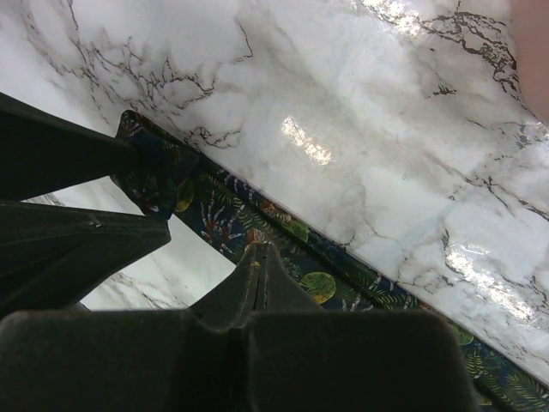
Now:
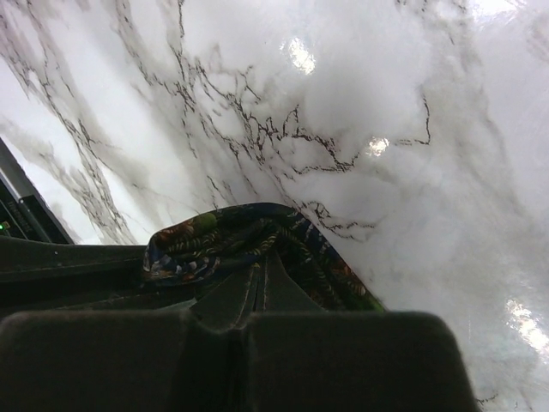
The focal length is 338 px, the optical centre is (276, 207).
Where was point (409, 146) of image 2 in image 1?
[242, 61]
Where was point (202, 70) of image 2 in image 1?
[97, 51]
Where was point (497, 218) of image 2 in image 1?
[306, 94]
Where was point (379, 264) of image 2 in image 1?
[252, 160]
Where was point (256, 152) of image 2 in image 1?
[149, 103]
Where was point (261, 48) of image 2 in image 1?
[133, 22]
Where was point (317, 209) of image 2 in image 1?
[201, 133]
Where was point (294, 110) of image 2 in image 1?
[166, 60]
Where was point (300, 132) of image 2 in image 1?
[174, 76]
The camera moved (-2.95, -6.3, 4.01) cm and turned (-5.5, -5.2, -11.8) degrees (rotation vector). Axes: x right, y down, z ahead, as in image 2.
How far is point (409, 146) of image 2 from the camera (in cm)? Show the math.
Same point in image 1: (242, 61)
Lens distortion: small
Corrected for the turn = (242, 61) rotated by (5.5, 5.2, 11.8) degrees = (307, 20)
Shift in y = 20 − 146 = -126 px
Pixels from centre = 20 − 207 = -187 px
Depth = (focal length × move down − pixels from centre × move ahead) ÷ shift = (338 × (-6.3) − (-187) × 4.01) ÷ (-126) = (-2129.4 − (-749.87)) ÷ (-126) = -1379.53 ÷ (-126) = 10.9 cm
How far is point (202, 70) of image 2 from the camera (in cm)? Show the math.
Same point in image 1: (97, 51)
Lens distortion: small
Corrected for the turn = (97, 51) rotated by (5.5, 5.2, 11.8) degrees = (165, -14)
Shift in y = -14 − 70 = -84 px
Pixels from centre = -14 − 207 = -221 px
Depth = (focal length × move down − pixels from centre × move ahead) ÷ shift = (338 × (-6.3) − (-221) × 4.01) ÷ (-84) = (-2129.4 − (-886.21)) ÷ (-84) = -1243.19 ÷ (-84) = 14.8 cm
